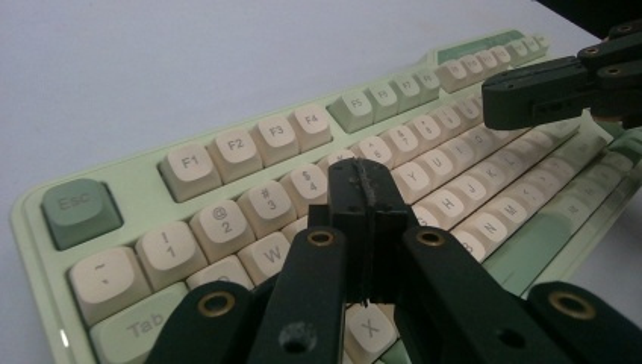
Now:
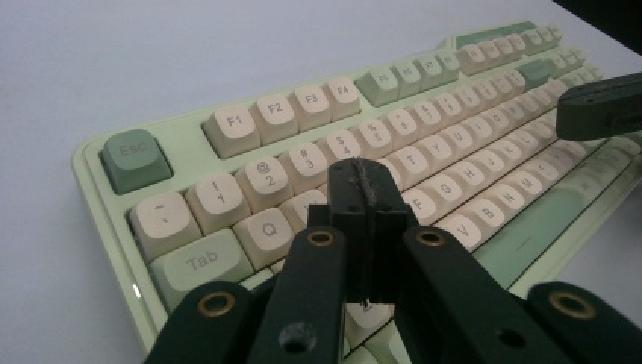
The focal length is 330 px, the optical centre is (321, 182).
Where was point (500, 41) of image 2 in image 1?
[483, 55]
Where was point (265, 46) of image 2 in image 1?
[240, 67]
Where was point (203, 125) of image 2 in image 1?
[159, 165]
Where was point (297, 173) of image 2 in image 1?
[257, 216]
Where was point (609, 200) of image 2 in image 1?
[599, 223]
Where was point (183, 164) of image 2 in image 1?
[135, 210]
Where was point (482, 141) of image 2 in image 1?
[462, 166]
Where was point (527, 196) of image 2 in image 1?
[510, 225]
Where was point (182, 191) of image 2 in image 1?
[130, 244]
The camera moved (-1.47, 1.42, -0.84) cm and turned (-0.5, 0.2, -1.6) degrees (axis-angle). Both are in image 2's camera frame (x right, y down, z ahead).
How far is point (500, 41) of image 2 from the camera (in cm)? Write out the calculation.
Same point in image 1: (483, 55)
Lens distortion: small
Without the rotation = (483, 55) rotated by (0.5, -0.2, 1.6) degrees = (486, 56)
Shift in y = 56 - 41 = 15 px
Pixels from centre = 56 - 182 = -126 px
Depth = (focal length × move down - pixels from centre × move ahead) / shift = (330 × 1.42 - (-126) × (-0.84)) / 15 = (468.6 - 105.84) / 15 = 362.76 / 15 = 24.2 cm
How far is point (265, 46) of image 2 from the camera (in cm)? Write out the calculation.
Same point in image 1: (240, 67)
Lens distortion: small
Without the rotation = (240, 67) rotated by (0.5, -0.2, 1.6) degrees = (242, 61)
Shift in x = 242 - 265 = -23 px
Pixels from centre = 242 - 321 = -79 px
Depth = (focal length × move right - pixels from centre × move ahead) / shift = (330 × (-1.47) - (-79) × (-0.84)) / (-23) = (-485.1 - 66.36) / (-23) = -551.46 / (-23) = 24.0 cm
